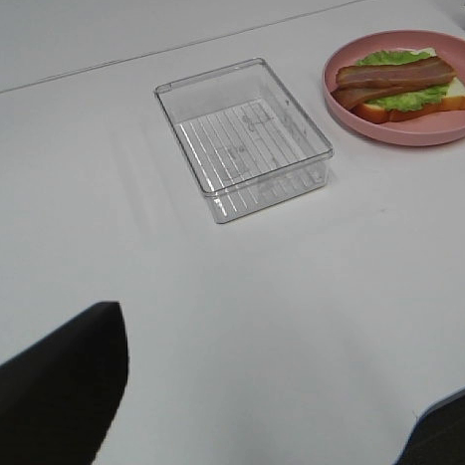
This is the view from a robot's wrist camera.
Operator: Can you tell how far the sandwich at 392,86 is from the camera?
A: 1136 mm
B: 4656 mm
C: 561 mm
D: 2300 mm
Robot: C
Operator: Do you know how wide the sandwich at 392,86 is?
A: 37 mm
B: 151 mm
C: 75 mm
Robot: B
